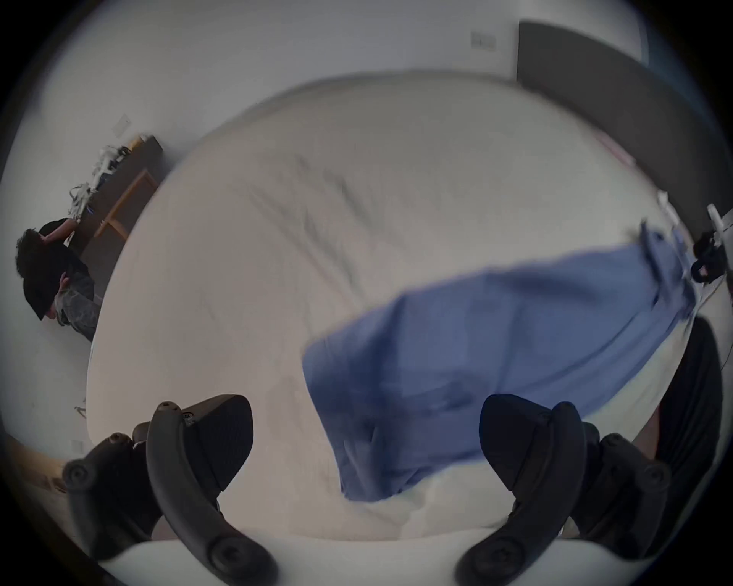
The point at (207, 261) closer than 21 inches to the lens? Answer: yes
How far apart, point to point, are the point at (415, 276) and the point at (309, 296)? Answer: 4.1 inches
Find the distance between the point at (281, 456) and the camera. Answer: 5.7 inches
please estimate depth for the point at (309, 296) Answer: 8.2 inches
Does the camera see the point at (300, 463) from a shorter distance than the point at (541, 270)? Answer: yes
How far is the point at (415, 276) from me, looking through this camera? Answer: 7.9 inches
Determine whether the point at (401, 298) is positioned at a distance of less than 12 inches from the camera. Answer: yes
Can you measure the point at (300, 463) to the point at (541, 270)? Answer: 11.7 inches
